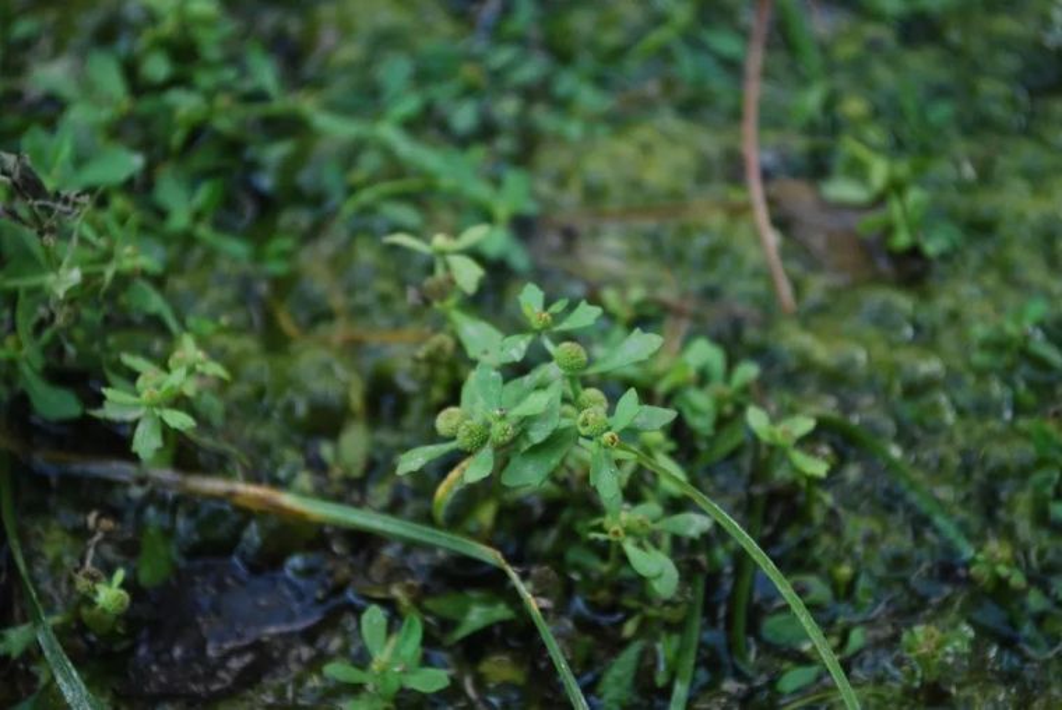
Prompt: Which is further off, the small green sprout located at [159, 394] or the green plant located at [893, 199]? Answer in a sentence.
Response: That would be the green plant.

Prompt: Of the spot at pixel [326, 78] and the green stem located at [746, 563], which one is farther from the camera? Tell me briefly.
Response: the spot at pixel [326, 78]

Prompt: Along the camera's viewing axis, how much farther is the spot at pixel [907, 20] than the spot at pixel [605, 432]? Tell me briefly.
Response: 0.135 m more distance.

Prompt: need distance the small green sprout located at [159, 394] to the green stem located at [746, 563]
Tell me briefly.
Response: Somewhere around 0.111 m.

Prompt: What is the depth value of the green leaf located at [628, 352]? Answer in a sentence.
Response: Its depth is about 0.320 m.

